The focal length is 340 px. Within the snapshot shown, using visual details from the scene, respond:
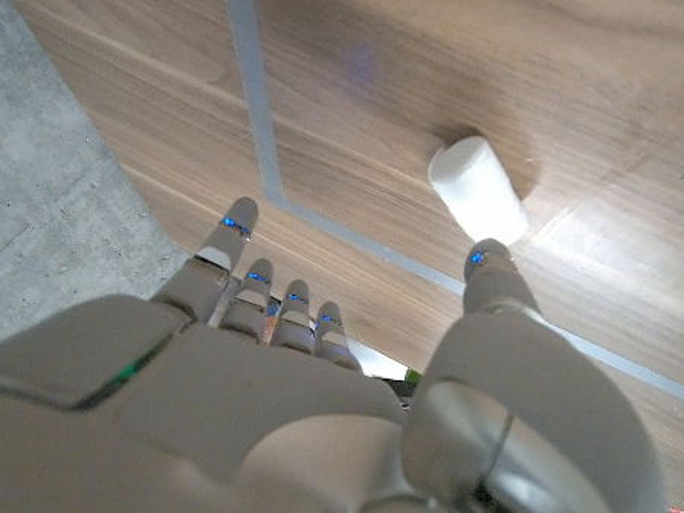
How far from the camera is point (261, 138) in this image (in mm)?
264

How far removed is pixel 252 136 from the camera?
0.268m

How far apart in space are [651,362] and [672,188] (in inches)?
6.23

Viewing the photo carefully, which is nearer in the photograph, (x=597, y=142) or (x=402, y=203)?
(x=597, y=142)

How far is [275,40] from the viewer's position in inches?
7.73

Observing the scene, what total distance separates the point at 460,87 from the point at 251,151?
177 mm

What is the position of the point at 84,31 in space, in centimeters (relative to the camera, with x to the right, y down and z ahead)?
(-19.2, -15.6, 27.1)

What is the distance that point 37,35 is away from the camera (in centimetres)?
30.6

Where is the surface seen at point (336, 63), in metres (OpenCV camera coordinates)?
(-0.002, -0.097, 0.188)

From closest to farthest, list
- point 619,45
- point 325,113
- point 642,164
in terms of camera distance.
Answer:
point 619,45
point 642,164
point 325,113

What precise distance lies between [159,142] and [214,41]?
0.161 meters

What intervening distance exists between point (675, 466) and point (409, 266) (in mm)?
366

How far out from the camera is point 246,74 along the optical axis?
22.4cm

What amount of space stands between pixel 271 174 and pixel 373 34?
15.2 cm

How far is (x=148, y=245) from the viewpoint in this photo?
542 millimetres

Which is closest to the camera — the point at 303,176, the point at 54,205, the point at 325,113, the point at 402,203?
the point at 325,113

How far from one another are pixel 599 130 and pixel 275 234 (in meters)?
0.294

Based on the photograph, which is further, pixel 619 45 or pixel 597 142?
pixel 597 142

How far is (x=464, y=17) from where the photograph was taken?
5.64 inches

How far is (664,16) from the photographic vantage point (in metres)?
0.114

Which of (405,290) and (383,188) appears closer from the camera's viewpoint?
(383,188)

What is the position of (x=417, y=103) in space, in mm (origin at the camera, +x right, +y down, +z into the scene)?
(41, -75, 182)

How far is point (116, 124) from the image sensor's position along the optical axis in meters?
0.357
